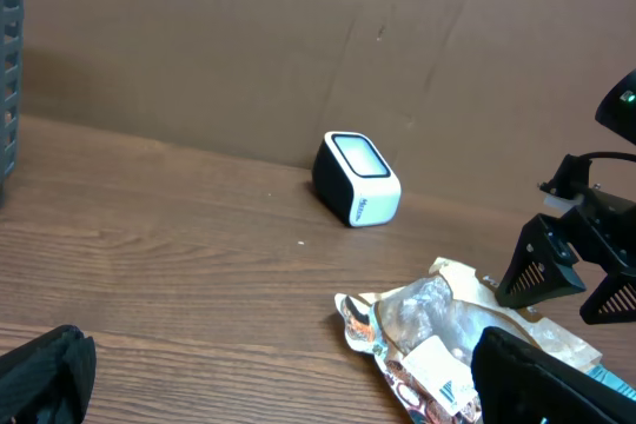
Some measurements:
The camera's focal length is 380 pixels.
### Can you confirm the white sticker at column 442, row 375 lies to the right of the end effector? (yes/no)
yes

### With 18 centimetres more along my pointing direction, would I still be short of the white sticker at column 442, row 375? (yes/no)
no

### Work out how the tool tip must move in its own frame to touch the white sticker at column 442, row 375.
right 12.9 centimetres, then down 16.2 centimetres, then forward 13.1 centimetres

